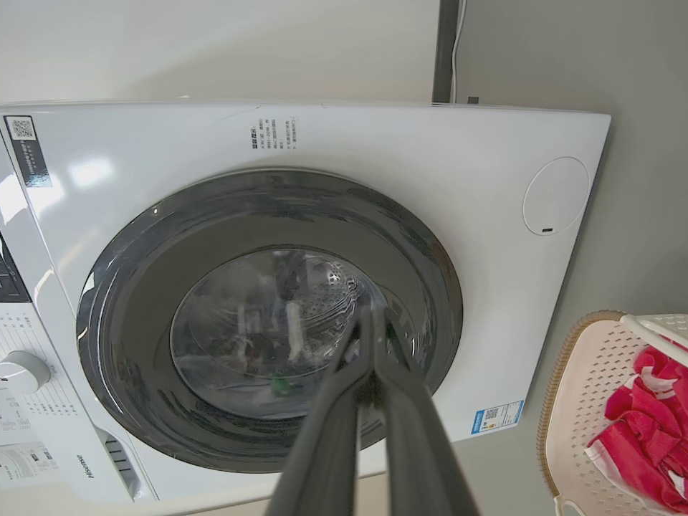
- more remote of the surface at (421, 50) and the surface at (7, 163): surface at (421, 50)
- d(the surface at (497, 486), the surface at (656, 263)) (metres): 0.620
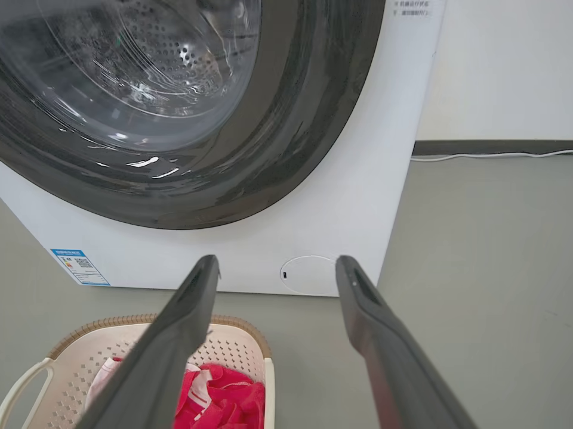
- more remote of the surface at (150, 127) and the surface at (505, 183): surface at (505, 183)
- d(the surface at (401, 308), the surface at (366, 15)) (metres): 0.429
